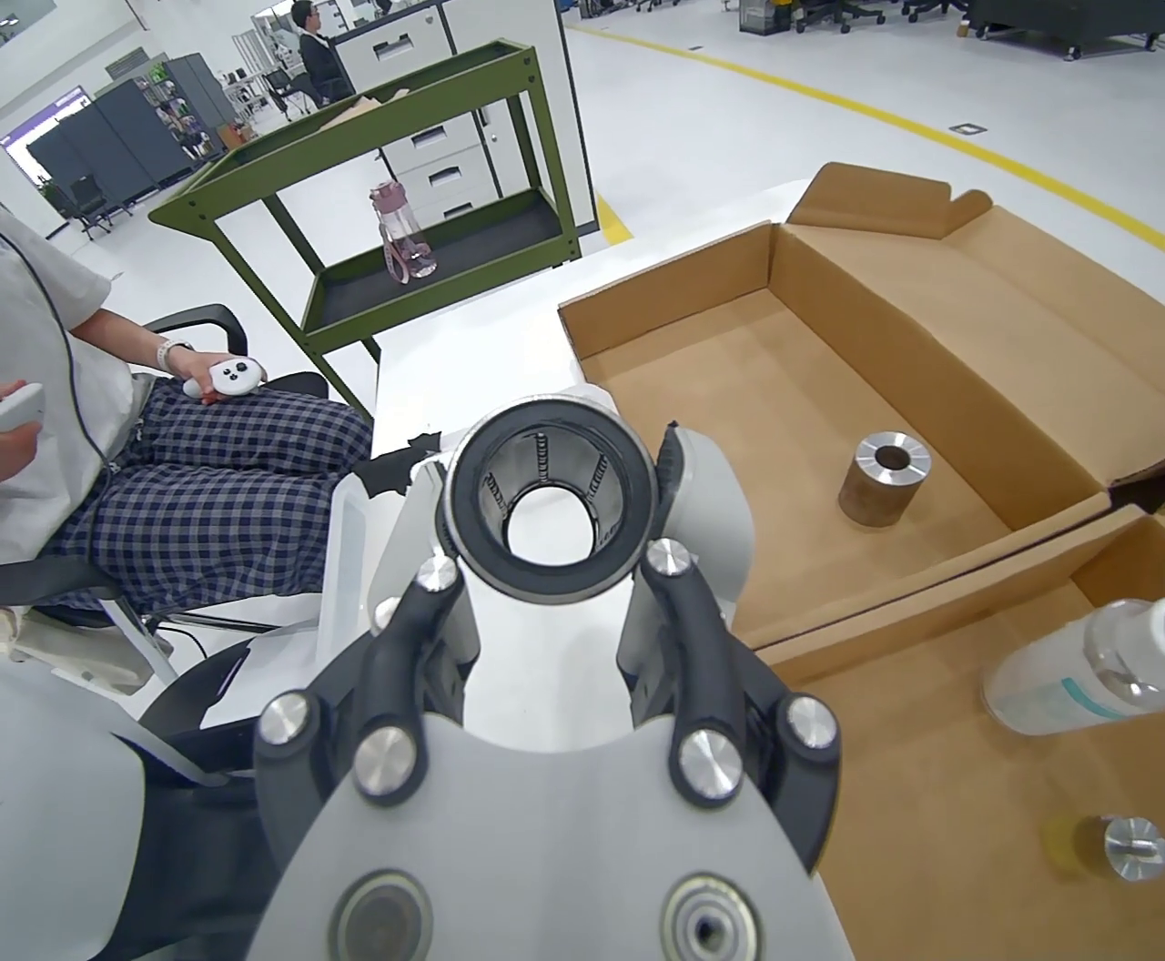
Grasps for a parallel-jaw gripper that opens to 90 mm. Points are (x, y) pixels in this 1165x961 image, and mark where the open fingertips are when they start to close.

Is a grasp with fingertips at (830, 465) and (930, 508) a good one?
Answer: Yes

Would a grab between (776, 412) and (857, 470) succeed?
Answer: No

